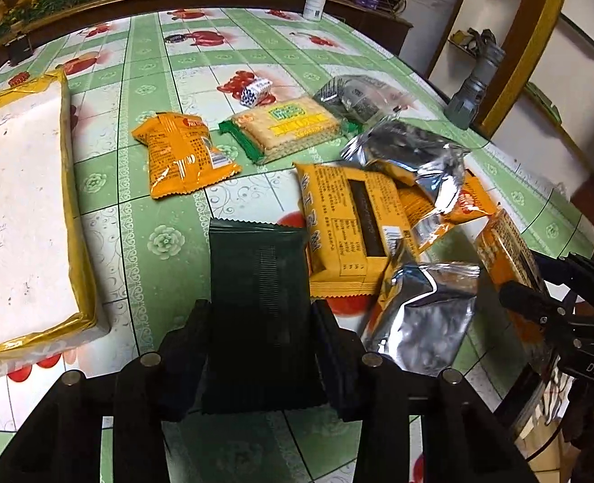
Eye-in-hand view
Please report the distance between the lens and the surface at (359, 276). (in inches) Number only. Answer: 6.1
which is nearer, the surface at (342, 253) or the surface at (278, 115) Answer: surface at (342, 253)
am i right that the surface at (316, 58) is further from camera than the surface at (432, 32) Answer: no
which one is more distant the surface at (243, 179) or the surface at (401, 252) Answer: surface at (243, 179)
The surface at (359, 276) from the surface at (243, 179), distance? (in inches) Number only. Answer: 4.1
